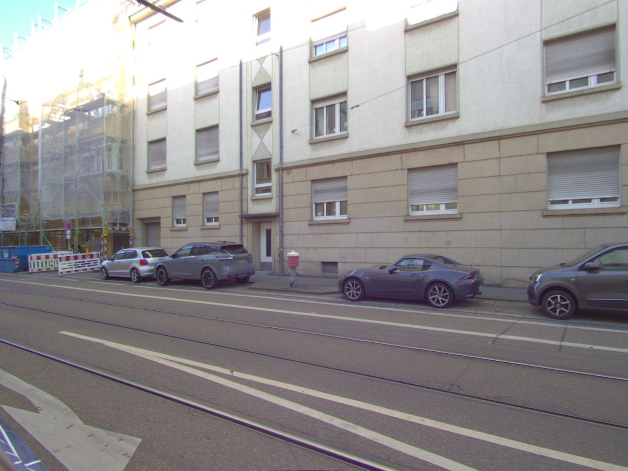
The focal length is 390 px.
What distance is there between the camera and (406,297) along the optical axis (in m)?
9.84

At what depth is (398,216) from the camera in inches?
545

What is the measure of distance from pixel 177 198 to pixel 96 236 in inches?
325

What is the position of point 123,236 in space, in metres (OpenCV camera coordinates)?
(-11.60, 0.07, 23.74)

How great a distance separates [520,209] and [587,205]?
1677 millimetres

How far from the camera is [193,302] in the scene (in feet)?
34.9

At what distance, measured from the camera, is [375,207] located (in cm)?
1437

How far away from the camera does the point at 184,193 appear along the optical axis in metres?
20.4

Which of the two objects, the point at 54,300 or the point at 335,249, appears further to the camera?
the point at 335,249

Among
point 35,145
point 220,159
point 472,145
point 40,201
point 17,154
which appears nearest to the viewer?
point 472,145

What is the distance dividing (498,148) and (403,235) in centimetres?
400

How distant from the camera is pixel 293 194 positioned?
54.1 ft

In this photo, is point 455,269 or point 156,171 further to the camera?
point 156,171

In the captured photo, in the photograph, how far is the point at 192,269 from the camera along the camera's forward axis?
46.2ft

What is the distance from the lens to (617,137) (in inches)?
412

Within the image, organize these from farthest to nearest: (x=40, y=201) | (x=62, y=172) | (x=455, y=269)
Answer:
(x=40, y=201) → (x=62, y=172) → (x=455, y=269)

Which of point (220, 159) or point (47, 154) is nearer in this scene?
point (220, 159)

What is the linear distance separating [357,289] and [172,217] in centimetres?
1398

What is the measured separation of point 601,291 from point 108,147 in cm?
2463

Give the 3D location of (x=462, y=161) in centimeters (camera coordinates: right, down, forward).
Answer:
(479, -235, 1270)

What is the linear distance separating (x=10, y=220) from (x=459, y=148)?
3108cm

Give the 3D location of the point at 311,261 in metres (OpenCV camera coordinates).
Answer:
(-0.11, 1.01, 15.91)

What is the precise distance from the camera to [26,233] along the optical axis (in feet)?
89.2
